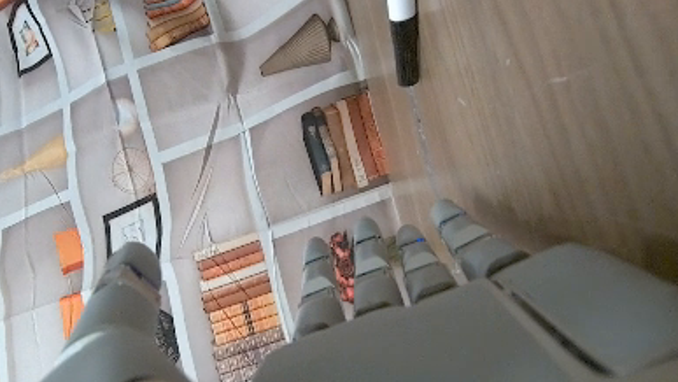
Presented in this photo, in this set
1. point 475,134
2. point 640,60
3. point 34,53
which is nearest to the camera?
point 640,60

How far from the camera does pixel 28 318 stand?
22.52 inches

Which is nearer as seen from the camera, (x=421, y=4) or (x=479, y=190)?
(x=479, y=190)

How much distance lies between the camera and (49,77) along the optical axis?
65.8 cm

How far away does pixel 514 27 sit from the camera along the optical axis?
133 millimetres

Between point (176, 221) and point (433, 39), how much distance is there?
1.606ft

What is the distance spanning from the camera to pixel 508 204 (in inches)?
6.54

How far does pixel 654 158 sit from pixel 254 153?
543 millimetres

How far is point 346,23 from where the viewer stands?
0.607 m

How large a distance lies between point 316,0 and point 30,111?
52.9 cm

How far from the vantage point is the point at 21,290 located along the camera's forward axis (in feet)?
1.910

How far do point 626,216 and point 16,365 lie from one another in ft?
2.529

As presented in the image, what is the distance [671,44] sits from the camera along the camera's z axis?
3.08 inches

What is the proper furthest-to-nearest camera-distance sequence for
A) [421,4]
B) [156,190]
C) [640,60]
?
[156,190]
[421,4]
[640,60]

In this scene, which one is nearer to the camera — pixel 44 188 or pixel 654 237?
pixel 654 237

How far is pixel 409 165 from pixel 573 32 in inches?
10.84

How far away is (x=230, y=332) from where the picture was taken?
1.779 feet

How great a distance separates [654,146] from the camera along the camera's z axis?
0.086m

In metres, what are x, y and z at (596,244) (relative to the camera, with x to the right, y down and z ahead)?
(0.071, 0.014, 0.113)

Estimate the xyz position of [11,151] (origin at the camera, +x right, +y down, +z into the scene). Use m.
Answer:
(-0.572, -0.063, 0.643)

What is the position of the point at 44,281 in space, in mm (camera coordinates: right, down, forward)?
(-470, 132, 583)

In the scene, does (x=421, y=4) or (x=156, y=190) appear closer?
(x=421, y=4)

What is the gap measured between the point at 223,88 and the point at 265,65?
0.248ft
